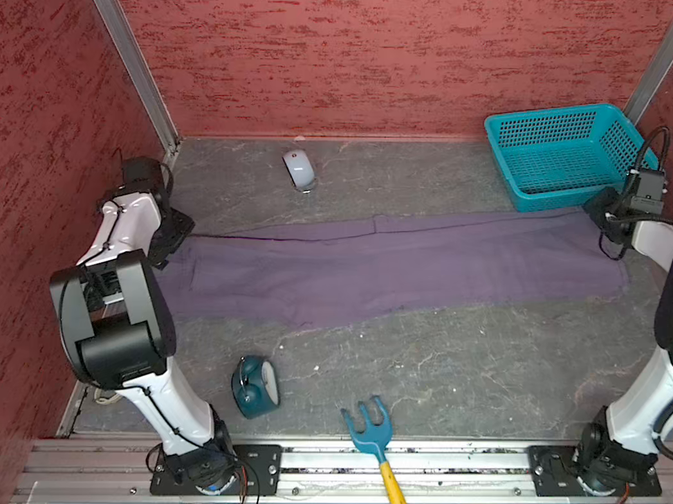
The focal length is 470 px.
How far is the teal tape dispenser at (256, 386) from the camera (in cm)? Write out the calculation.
Opposite edges: (256, 355), (256, 417)
Real span ≈ 9.9 cm
Span in pixels = 417 - 355 = 62 px
Distance = focal length · real span / span in pixels = 470 · 9.9 / 62 = 75.0 cm
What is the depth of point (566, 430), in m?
0.801
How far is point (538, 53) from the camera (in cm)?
106.2
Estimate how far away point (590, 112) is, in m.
1.183
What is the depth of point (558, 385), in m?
0.850
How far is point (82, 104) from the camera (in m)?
0.902
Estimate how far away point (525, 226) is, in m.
1.066
